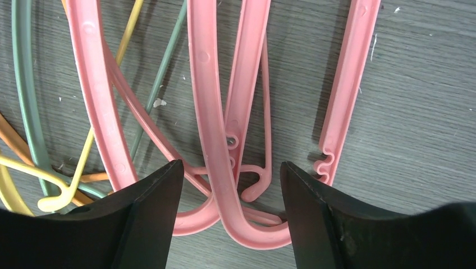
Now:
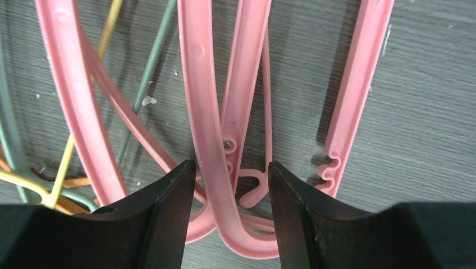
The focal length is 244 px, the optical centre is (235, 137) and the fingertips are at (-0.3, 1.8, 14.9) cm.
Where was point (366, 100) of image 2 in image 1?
[356, 101]
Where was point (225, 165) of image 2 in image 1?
[228, 160]
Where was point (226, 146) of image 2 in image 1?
[229, 143]
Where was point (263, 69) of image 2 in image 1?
[262, 74]
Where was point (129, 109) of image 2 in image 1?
[143, 110]
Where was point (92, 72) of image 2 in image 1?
[112, 77]
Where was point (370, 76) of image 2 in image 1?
[359, 80]
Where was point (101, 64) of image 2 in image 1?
[119, 70]
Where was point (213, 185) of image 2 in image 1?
[217, 179]
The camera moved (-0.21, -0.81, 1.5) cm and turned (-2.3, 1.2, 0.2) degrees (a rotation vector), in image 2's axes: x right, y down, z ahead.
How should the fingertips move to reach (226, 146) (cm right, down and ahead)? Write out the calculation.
In image 1: (229, 143)
Lens distortion: small
Corrected for the turn = (229, 143) rotated by (2.3, -1.2, -0.2) degrees = (224, 133)
Disparity in y = 133 − 146 = -13 px
Pixels from centre = 133 − 137 = -4 px
Depth = (focal length × move down − pixels from centre × move ahead) ÷ disparity = (244 × (-0.81) − (-4) × 1.5) ÷ (-13) = (-197.64 − (-6)) ÷ (-13) = -191.64 ÷ (-13) = 14.7 cm
Right of the camera = (x − centre x) × depth ÷ focal length = (226 − 235) × 14.7 ÷ 244 = -0.5 cm
Down from the camera = (y − centre y) × depth ÷ focal length = (146 − 137) × 14.7 ÷ 244 = 0.5 cm
Offset = (right, down, depth) − fingertips = (-0.5, 0.5, 14.7) − (-0.3, 1.8, 14.9) = (-0.2, -1.3, -0.2) cm
If I closed now, would that point be between the fingertips? maybe
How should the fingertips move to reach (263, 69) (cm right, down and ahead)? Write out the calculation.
In image 1: (262, 74)
Lens distortion: small
Corrected for the turn = (262, 74) rotated by (2.3, -1.2, -0.2) degrees = (257, 63)
Disparity in x = 257 − 263 = -6 px, too small to triangulate
Depth by eye ≈ 15.0 cm
Right of the camera = (x − centre x) × depth ÷ focal length = (263 − 235) × 15.0 ÷ 244 = 1.7 cm
Down from the camera = (y − centre y) × depth ÷ focal length = (69 − 137) × 15.0 ÷ 244 = -4.2 cm
Offset = (right, down, depth) − fingertips = (1.7, -4.2, 15.0) − (-0.3, 1.8, 14.9) = (2.0, -6.0, 0.1) cm
If I closed now, would that point be between the fingertips? no
